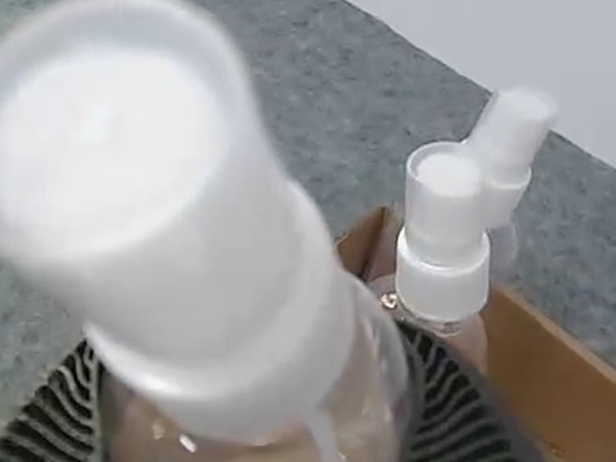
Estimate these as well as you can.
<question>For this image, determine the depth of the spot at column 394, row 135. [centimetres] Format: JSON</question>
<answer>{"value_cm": 48.0}</answer>
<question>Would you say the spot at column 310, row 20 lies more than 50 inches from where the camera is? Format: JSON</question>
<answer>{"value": false}</answer>
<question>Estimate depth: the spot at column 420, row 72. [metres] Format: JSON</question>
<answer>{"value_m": 0.526}</answer>
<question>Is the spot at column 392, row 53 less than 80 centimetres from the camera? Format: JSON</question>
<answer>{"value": true}</answer>
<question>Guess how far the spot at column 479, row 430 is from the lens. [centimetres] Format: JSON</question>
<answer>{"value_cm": 9.9}</answer>
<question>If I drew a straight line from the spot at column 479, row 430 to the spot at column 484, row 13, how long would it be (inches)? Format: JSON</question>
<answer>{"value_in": 18.1}</answer>
